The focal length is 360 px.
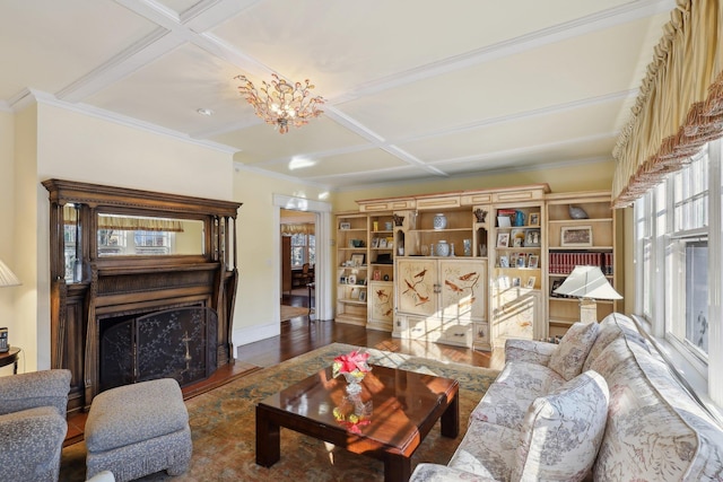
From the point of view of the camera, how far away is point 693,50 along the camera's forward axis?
1.38 metres

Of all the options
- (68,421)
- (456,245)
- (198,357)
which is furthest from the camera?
(456,245)

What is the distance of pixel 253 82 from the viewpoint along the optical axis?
2.53 meters

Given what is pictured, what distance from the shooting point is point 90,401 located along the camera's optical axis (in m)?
2.99

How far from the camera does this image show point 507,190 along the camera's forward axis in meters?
4.80

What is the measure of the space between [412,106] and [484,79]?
0.64 meters

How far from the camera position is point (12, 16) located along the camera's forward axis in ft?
6.10

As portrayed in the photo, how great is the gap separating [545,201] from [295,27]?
397 cm

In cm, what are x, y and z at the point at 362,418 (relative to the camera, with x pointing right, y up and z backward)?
(0, -103, -207)

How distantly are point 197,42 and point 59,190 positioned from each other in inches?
68.0

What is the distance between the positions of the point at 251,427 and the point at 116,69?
272 centimetres

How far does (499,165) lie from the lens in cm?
506

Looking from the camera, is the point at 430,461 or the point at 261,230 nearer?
the point at 430,461

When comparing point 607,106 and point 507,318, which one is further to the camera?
point 507,318

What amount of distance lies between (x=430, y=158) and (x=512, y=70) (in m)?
2.31

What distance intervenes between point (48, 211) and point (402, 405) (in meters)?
3.13

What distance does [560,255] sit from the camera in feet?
15.4

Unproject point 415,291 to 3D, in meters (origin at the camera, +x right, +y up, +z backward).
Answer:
(0.83, -0.79, -5.53)

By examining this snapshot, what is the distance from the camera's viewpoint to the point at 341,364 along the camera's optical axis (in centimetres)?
235

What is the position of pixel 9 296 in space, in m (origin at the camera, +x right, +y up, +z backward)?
(-3.02, -0.48, -3.05)

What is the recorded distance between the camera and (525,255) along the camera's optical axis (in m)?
5.07

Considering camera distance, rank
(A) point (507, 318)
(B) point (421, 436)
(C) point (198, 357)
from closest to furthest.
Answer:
(B) point (421, 436) < (C) point (198, 357) < (A) point (507, 318)

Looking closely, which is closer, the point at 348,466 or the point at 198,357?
the point at 348,466
